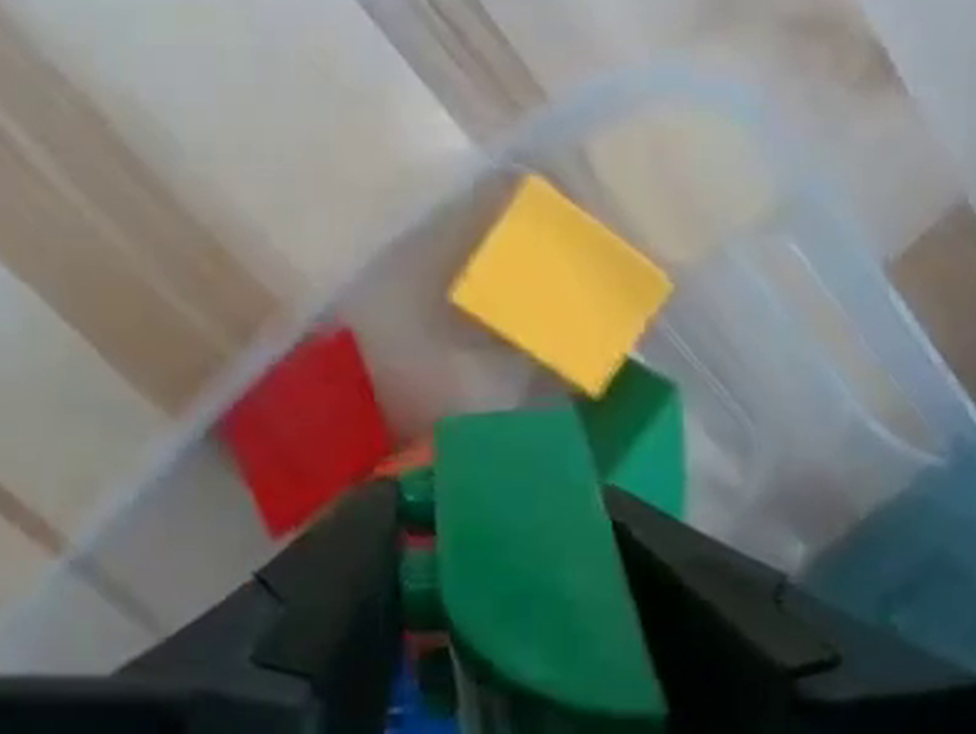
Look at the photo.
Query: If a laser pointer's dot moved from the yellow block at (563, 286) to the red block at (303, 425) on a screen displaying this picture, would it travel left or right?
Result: left
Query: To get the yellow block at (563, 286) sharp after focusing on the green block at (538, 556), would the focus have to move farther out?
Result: yes
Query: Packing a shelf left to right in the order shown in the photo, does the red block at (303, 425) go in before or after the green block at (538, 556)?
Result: before
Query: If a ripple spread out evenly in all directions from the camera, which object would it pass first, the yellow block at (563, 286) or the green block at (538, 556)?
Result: the green block
